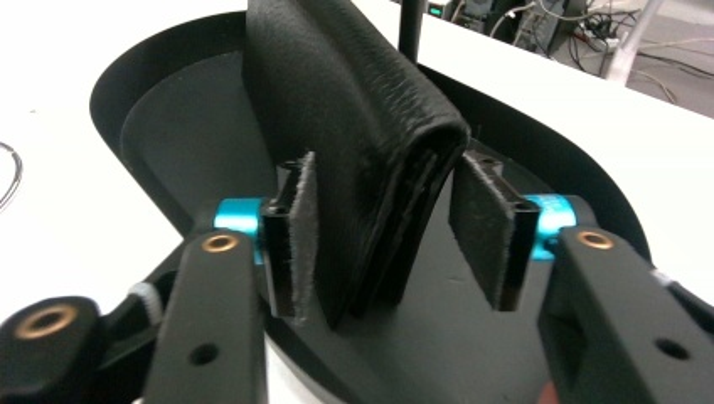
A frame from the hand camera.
From the lens, the black leather wallet located at (362, 143) is about 98 millimeters away.
The camera sees the black oval tray located at (539, 159) at a depth of 186 millimeters.
The nearer to the camera, of the spot at (514, 344) and the spot at (374, 83), is the spot at (374, 83).
Seen from the camera, the spot at (630, 320) lies at a depth of 55 millimeters.
